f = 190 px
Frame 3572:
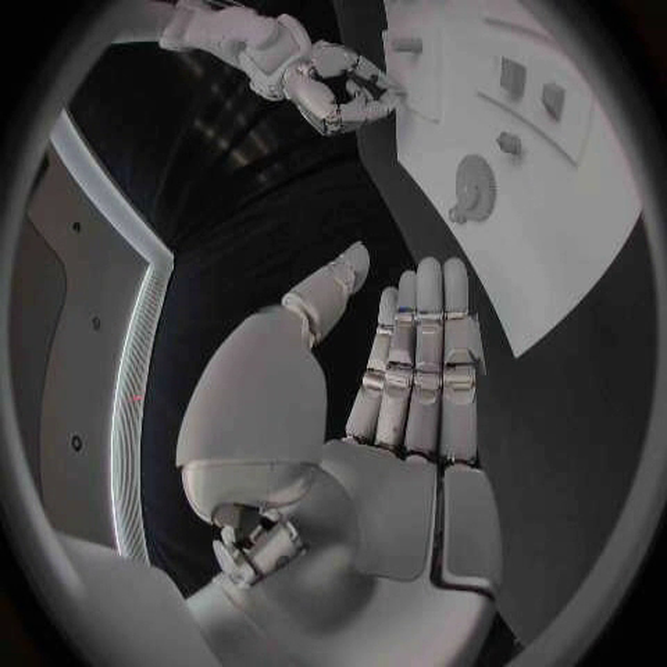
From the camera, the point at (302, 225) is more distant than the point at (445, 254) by 70.2 centimetres.
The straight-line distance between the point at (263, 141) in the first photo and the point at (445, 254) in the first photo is 120.8 centimetres.
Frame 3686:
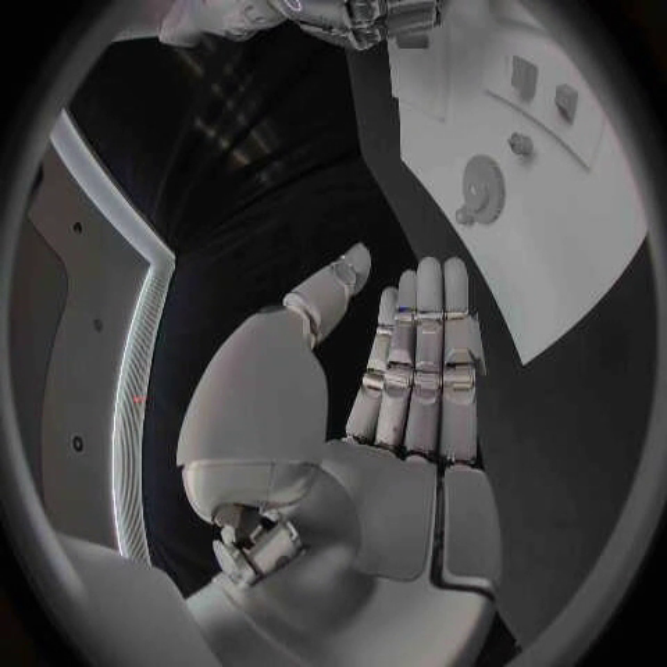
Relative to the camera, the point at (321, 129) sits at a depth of 88.9 centimetres.
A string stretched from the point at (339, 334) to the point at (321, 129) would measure 99.4 centimetres.
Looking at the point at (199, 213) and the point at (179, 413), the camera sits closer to the point at (179, 413).
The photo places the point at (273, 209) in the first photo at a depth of 110.4 centimetres.
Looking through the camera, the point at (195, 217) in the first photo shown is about 111.1 centimetres away.
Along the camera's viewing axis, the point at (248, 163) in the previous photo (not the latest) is 96.9 centimetres out.
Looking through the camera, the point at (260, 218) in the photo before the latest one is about 110.0 centimetres away.
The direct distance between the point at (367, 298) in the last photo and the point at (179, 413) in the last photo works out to 106.9 centimetres.
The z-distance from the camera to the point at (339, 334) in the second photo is 74.0 centimetres.
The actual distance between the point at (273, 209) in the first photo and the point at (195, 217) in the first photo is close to 66.7 centimetres.
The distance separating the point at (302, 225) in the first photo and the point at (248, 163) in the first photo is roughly 55.6 centimetres.
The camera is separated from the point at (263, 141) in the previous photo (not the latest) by 88.7 centimetres.
